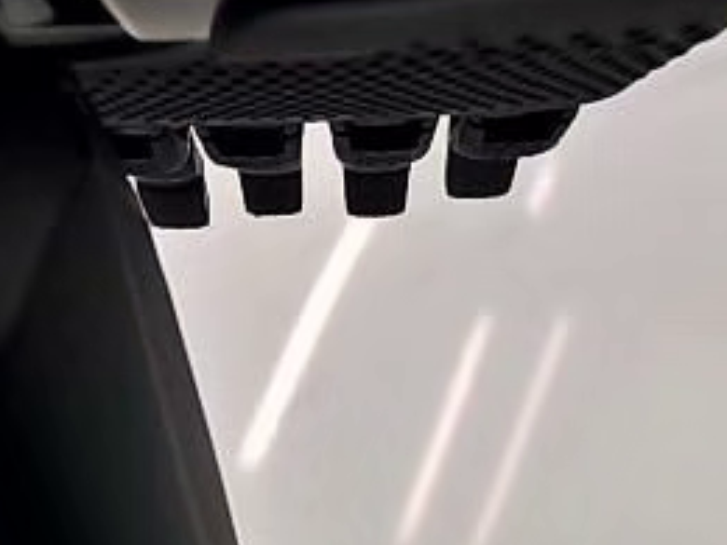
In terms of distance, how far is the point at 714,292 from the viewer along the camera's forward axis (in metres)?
0.63

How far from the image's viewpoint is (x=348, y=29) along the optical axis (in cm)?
5.9

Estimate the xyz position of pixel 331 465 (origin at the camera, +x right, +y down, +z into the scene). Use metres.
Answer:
(-0.025, 0.161, 0.683)

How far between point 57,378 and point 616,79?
5.4 cm

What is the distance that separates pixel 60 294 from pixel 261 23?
0.02m

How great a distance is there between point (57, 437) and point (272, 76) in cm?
3.3

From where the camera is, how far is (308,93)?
0.249 ft

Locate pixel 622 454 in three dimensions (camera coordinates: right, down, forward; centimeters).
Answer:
(18.5, 13.2, 60.2)

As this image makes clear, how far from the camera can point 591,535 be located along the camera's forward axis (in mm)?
586

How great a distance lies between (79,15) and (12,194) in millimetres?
12

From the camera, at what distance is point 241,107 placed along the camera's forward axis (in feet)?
0.25

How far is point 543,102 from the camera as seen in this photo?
87 millimetres

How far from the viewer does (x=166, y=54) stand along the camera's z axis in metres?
0.06

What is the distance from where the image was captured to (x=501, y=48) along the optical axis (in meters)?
0.07

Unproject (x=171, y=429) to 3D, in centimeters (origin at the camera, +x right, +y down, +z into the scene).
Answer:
(-1.4, 1.2, 6.2)

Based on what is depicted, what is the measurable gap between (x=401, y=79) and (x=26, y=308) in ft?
0.12

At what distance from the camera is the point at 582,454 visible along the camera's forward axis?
0.61 metres
